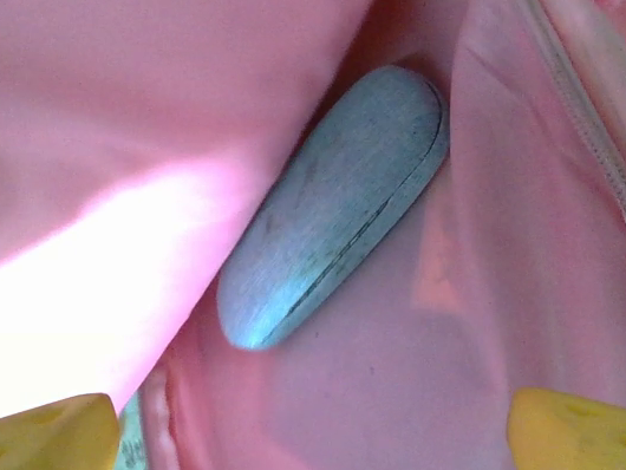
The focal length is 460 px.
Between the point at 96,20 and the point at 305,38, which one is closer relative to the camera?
the point at 96,20

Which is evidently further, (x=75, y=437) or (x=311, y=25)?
(x=311, y=25)

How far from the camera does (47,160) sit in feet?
0.426

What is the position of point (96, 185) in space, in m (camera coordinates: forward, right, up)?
(0.139, -0.066, 0.015)

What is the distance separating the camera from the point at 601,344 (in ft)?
0.464

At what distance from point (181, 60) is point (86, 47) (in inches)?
1.09

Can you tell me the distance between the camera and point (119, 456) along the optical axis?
426mm

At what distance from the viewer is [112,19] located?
129 millimetres

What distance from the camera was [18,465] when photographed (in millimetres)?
65

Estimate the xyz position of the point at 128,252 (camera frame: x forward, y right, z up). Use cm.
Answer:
(16.0, -6.5, -0.6)

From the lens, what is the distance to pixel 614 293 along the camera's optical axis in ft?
0.466

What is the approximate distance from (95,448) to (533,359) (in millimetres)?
136

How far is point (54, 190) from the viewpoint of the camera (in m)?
0.133

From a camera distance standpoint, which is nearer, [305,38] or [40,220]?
[40,220]

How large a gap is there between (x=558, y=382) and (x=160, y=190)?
0.144 metres

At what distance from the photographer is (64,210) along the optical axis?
0.446 ft

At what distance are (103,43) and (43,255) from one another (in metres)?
0.066

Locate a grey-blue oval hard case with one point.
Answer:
(339, 206)
